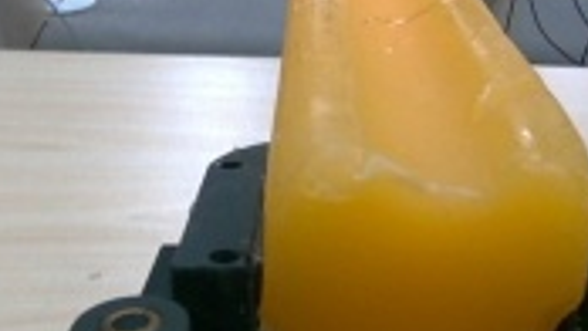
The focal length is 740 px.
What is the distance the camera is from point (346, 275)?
0.223ft

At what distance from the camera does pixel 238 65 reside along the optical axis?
0.44 metres

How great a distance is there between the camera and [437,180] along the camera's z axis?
0.07 metres

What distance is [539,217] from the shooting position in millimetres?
67

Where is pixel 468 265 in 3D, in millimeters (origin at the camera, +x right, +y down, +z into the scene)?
(16, 9, 67)

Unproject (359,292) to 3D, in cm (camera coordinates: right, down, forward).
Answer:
(0.6, 1.2, 6.9)

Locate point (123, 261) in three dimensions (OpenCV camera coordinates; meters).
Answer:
(-0.064, 0.036, 0.278)

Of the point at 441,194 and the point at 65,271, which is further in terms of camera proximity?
the point at 65,271

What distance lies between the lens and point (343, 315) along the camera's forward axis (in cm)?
7.0

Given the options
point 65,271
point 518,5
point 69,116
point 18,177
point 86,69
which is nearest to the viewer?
point 65,271

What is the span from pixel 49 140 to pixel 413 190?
0.31 meters

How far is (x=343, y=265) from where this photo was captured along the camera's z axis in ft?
0.22

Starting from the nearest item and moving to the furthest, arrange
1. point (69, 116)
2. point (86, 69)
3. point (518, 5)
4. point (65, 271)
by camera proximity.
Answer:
point (65, 271) → point (69, 116) → point (86, 69) → point (518, 5)

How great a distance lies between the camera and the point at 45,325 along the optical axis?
0.25m

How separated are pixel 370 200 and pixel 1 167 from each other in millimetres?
292

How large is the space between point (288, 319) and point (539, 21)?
65.39 inches

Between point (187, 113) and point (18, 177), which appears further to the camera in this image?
point (187, 113)

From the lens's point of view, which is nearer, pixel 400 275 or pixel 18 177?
pixel 400 275

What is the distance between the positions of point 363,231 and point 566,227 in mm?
19

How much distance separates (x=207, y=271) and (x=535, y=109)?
0.04 metres

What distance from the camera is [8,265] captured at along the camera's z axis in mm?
271

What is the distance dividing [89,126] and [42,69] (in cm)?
7.1

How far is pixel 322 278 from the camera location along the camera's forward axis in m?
0.07
